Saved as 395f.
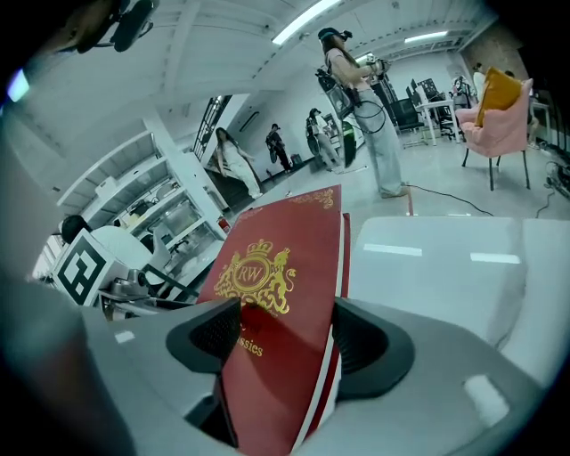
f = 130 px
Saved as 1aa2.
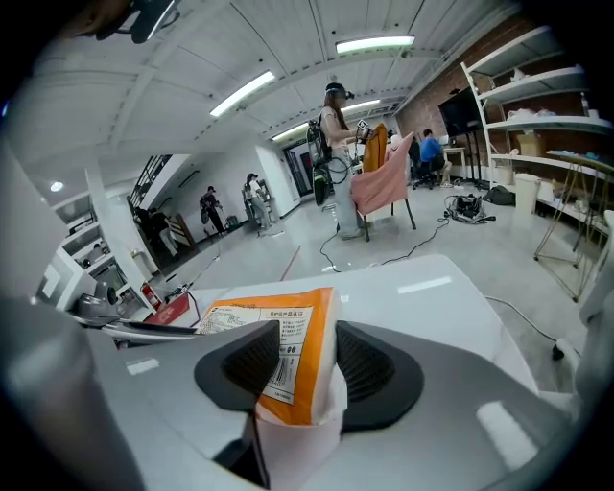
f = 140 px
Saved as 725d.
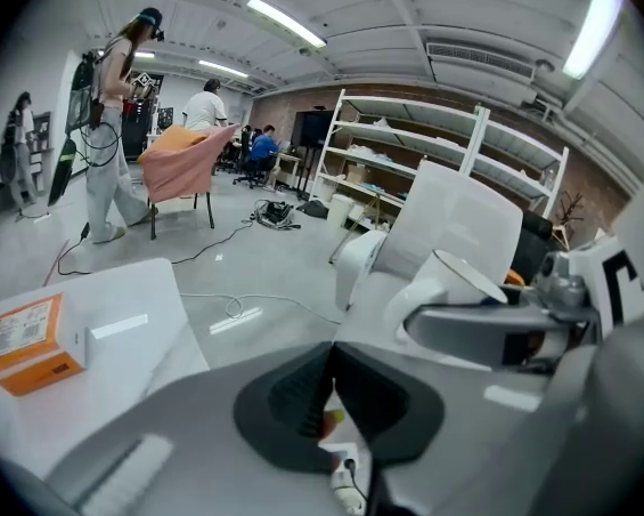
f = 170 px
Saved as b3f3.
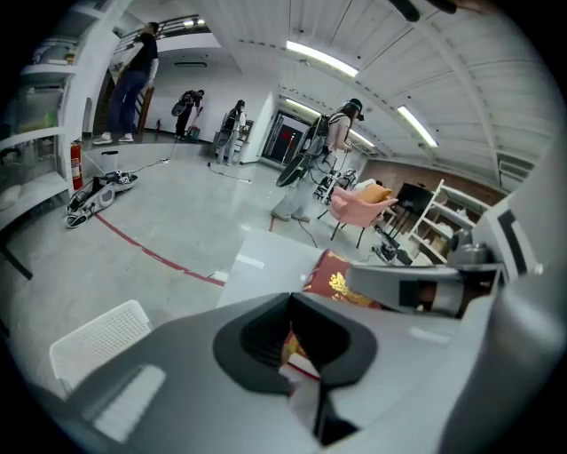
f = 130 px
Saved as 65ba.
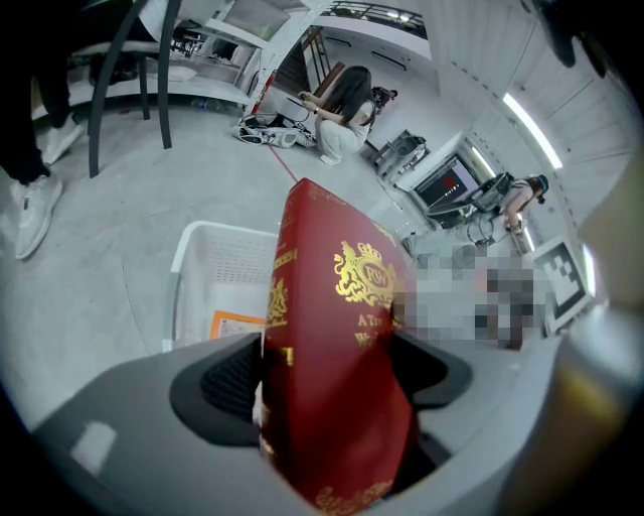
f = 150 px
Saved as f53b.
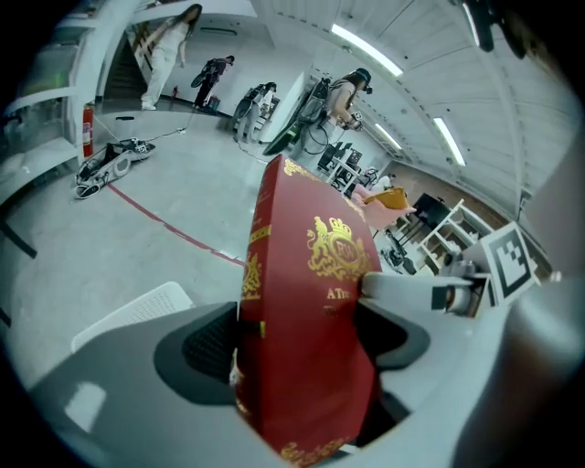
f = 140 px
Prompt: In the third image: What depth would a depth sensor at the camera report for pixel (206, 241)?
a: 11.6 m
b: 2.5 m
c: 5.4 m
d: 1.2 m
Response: d

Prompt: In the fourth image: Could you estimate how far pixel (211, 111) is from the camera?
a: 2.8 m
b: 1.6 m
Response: a

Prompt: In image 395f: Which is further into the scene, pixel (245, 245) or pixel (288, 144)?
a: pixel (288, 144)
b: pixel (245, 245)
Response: a

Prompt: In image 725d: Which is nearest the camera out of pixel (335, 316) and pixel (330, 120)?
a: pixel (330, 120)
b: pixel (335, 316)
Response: b

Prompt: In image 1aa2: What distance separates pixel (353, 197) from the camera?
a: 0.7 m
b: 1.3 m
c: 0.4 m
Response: b

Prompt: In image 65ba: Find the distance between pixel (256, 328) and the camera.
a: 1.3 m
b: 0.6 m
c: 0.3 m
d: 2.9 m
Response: c

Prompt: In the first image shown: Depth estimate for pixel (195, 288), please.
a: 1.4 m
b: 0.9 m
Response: a

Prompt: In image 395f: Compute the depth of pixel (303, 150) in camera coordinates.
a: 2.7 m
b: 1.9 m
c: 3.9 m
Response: c

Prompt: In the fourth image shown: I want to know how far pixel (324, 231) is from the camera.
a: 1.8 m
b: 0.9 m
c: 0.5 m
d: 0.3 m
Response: a

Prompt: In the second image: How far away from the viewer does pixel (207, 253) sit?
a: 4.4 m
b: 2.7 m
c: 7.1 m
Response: b

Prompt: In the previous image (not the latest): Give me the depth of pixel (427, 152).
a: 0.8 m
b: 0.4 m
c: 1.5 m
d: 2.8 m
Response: d

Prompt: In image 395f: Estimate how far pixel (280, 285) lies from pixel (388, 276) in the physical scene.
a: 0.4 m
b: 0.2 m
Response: b

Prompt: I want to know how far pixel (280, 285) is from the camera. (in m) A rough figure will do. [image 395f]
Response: 0.1 m

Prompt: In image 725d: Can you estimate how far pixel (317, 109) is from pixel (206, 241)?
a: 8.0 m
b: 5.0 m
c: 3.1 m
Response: c

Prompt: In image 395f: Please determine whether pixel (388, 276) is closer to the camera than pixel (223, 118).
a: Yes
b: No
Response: a

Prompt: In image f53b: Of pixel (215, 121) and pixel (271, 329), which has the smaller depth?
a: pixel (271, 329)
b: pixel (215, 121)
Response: a

